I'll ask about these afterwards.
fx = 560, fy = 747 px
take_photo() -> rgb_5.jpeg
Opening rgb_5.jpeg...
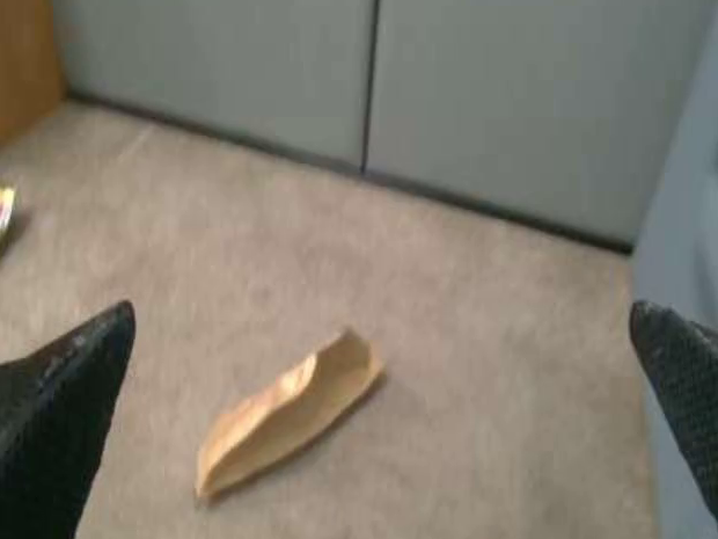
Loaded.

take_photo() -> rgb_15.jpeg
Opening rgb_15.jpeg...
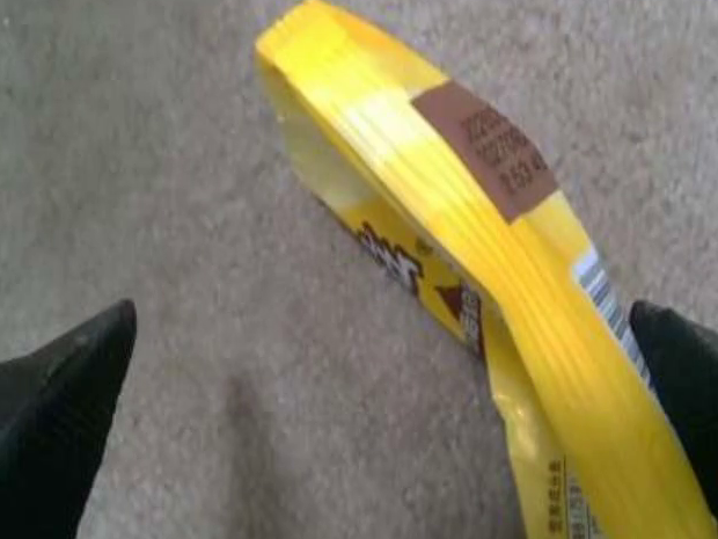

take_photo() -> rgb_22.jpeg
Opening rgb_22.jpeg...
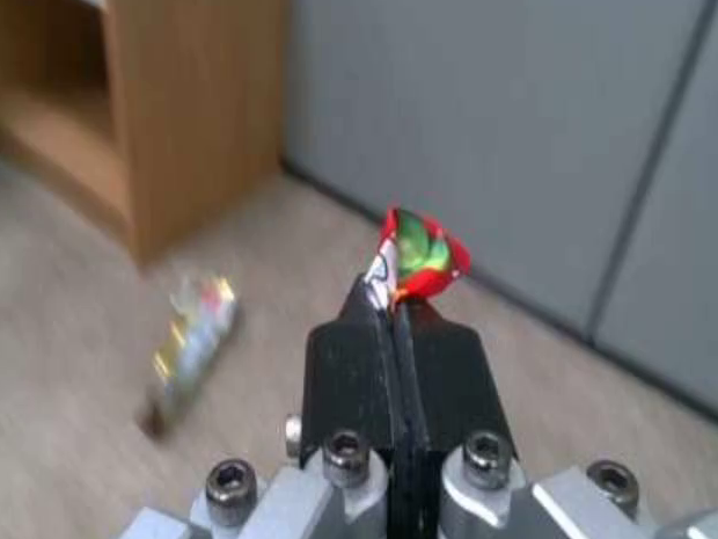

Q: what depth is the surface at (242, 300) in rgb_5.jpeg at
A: Around 27.5 inches
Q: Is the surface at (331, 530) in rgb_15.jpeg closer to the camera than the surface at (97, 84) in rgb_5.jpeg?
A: Yes
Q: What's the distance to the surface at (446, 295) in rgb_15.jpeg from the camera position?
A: Around 5.4 inches
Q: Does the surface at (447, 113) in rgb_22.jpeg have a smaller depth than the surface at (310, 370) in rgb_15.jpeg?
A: No
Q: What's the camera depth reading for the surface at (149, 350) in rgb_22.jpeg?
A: Around 28.0 inches
